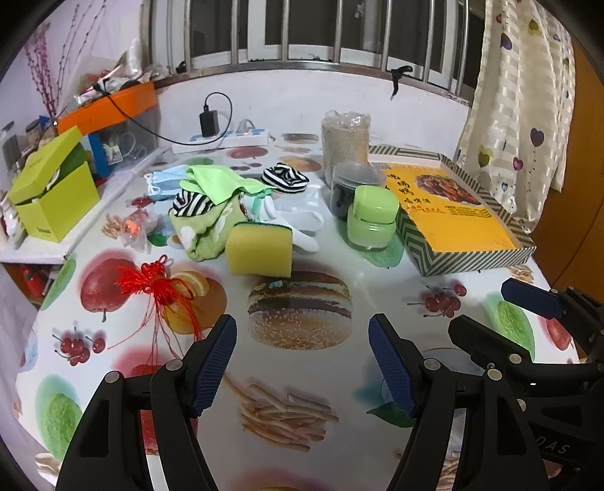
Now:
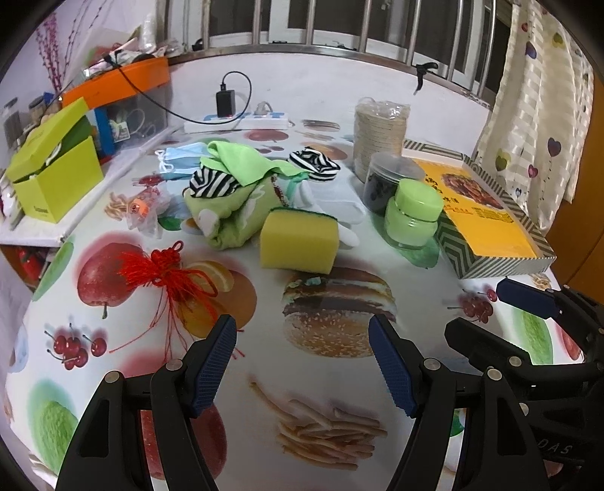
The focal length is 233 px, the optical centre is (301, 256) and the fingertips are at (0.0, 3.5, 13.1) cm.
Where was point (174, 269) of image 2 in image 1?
[160, 279]
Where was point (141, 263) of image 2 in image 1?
[134, 275]
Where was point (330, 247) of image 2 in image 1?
[285, 254]
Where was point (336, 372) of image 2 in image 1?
[292, 362]
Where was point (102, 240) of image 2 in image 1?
[101, 256]
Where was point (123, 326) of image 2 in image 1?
[119, 327]
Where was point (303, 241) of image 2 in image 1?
[261, 250]
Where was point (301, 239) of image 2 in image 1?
[258, 248]
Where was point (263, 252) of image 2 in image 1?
[229, 261]
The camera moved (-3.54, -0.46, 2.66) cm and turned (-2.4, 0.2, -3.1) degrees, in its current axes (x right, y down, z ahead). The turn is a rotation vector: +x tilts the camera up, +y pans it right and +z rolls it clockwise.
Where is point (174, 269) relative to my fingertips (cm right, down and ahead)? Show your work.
Match in image 1: (160, 279)
Lens distortion: too large to triangulate
Depth: about 16.9 cm
Right of the camera: about -10.3 cm
Down from the camera: about 1.0 cm
From the fingertips = (right, down, depth) - fingertips = (-10.3, 1.0, 16.9) - (0.0, 3.5, 13.1) = (-10.3, -2.5, 3.8) cm
Between the fingers? no
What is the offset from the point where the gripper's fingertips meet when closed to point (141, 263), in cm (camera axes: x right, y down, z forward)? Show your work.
Match in image 1: (134, 275)
Lens distortion: too large to triangulate
Depth: about 17.2 cm
Right of the camera: about -14.2 cm
Down from the camera: about 0.6 cm
From the fingertips = (right, down, depth) - fingertips = (-14.2, 0.6, 17.2) - (0.0, 3.5, 13.1) = (-14.2, -2.9, 4.1) cm
Between the fingers? no
